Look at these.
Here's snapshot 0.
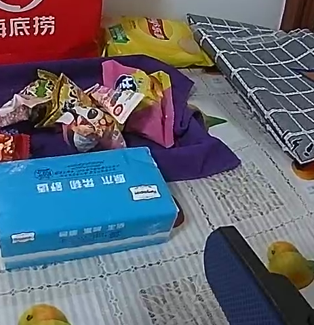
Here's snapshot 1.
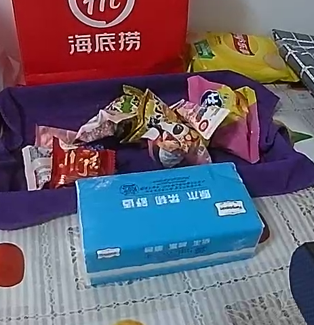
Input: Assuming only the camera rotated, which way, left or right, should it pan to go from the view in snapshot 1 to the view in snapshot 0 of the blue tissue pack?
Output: right
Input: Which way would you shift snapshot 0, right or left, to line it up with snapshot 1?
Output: right
